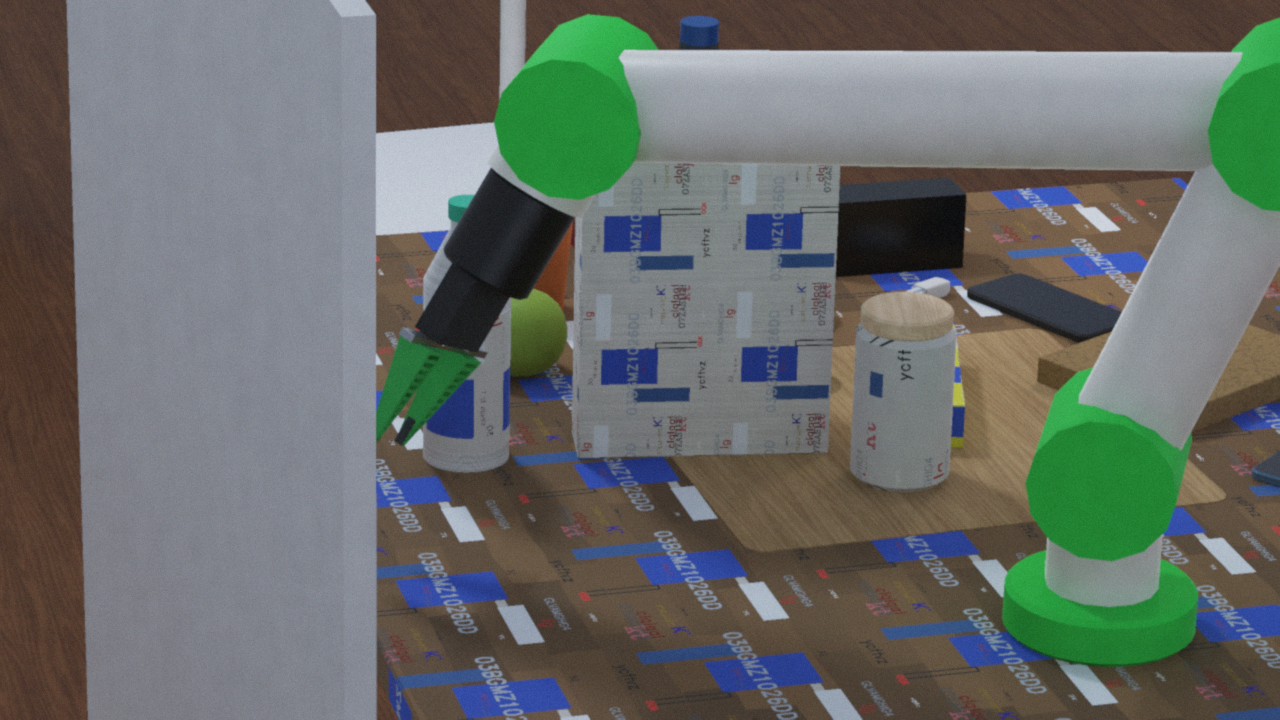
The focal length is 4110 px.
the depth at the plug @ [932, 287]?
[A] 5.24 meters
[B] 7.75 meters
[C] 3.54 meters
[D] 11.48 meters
C
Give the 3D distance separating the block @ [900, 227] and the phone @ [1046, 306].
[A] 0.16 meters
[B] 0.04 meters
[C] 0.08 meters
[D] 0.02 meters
A
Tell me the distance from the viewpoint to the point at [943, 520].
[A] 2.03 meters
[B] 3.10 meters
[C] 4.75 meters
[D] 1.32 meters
B
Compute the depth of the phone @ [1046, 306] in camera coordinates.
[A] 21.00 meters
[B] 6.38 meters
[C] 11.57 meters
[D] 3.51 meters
D
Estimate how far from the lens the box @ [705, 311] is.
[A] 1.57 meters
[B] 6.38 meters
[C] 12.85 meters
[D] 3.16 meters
D
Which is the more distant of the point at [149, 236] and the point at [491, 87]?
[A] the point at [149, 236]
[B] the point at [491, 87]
B
